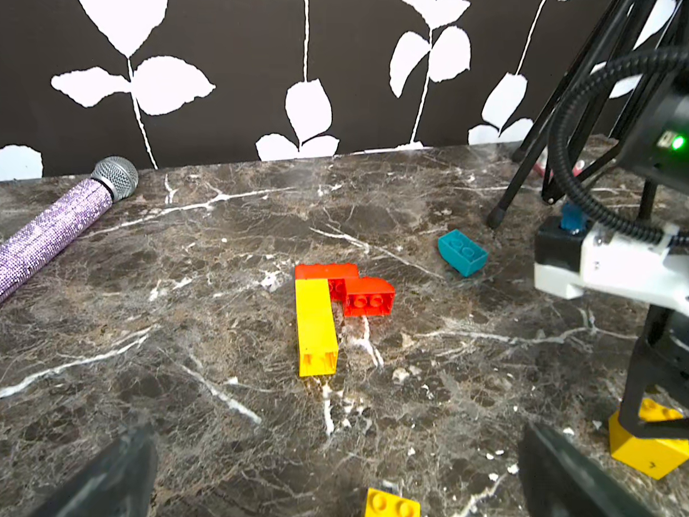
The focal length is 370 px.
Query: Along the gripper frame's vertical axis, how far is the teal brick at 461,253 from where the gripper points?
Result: down by 0.129 m
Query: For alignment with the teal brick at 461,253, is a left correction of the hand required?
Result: no
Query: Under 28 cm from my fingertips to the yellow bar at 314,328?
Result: yes
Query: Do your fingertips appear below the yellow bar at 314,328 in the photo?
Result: yes
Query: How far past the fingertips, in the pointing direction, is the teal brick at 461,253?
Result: 0.307 m
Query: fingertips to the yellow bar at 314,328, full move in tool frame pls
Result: left by 0.014 m; down by 0.127 m; forward by 0.185 m
